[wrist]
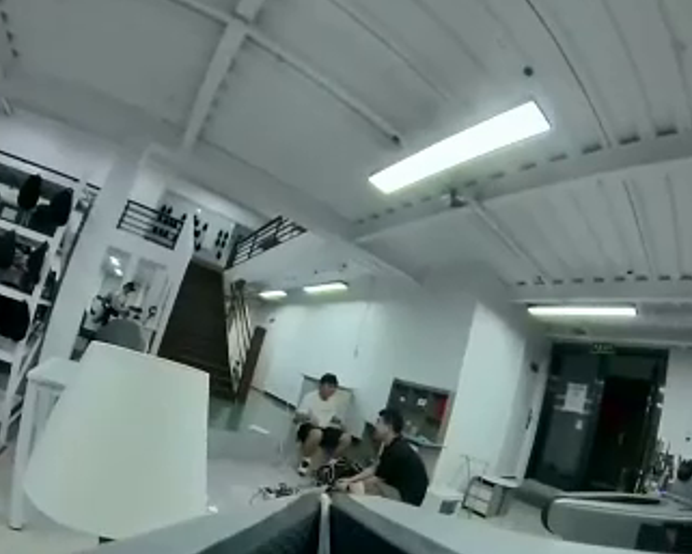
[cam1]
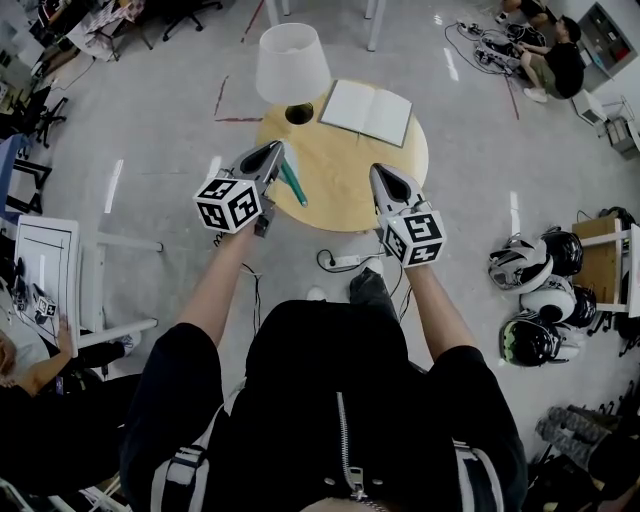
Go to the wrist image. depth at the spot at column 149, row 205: 8.00 metres
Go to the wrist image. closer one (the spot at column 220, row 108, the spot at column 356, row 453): the spot at column 220, row 108
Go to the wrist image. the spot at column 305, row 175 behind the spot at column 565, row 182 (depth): 1.29 metres
